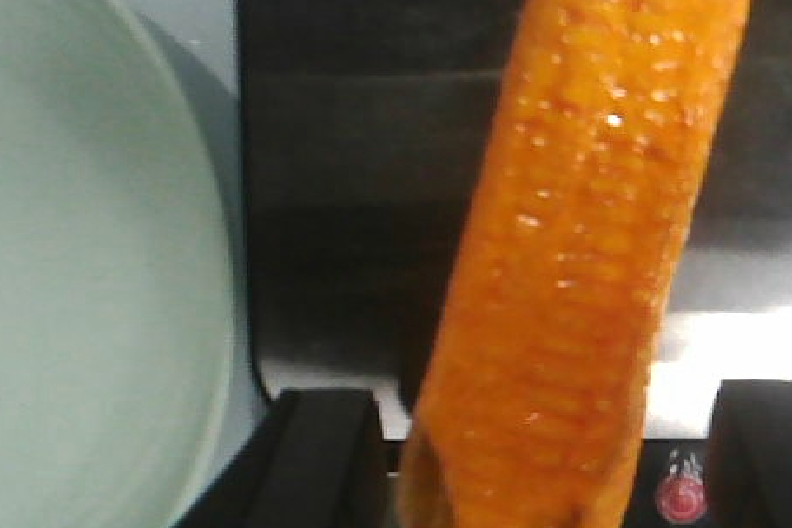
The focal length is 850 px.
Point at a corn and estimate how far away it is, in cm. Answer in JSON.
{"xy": [520, 455], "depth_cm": 13.1}
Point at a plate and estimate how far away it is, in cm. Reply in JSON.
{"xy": [103, 268], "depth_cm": 21.0}
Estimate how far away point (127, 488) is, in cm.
21.0
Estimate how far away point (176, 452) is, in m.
0.204
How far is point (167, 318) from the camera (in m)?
0.208
